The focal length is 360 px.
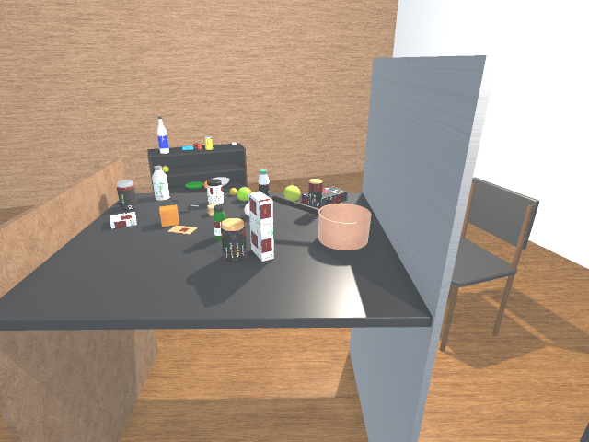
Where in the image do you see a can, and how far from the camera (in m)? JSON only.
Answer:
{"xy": [315, 193], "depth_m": 1.367}

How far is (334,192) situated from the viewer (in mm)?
1534

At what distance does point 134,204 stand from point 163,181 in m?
0.153

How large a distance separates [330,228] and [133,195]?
81.8cm

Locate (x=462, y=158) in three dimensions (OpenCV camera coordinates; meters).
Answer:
(0.324, -0.120, 0.703)

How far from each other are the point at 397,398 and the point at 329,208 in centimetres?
63.9

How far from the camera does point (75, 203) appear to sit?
1.234 m

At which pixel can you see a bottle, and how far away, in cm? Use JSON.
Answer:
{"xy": [160, 184], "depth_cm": 152.6}

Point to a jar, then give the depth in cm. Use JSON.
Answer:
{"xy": [234, 239], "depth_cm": 104.5}

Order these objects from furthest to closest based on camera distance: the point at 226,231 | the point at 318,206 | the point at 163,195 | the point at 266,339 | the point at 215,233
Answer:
the point at 266,339, the point at 163,195, the point at 318,206, the point at 215,233, the point at 226,231

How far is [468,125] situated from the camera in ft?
2.223

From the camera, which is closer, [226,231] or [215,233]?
[226,231]

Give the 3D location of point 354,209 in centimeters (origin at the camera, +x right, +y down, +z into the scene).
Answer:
(20.8, -4.0, 125.4)

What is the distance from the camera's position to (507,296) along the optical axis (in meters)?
2.025

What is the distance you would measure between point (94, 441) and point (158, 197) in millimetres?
953

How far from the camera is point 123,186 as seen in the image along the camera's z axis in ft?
4.604

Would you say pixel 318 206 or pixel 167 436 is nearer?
pixel 318 206

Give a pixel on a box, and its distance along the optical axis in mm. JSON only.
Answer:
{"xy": [261, 225], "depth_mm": 1036}

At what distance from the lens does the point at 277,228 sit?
1.294 m

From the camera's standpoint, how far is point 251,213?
1083mm

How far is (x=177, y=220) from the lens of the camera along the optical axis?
51.79 inches
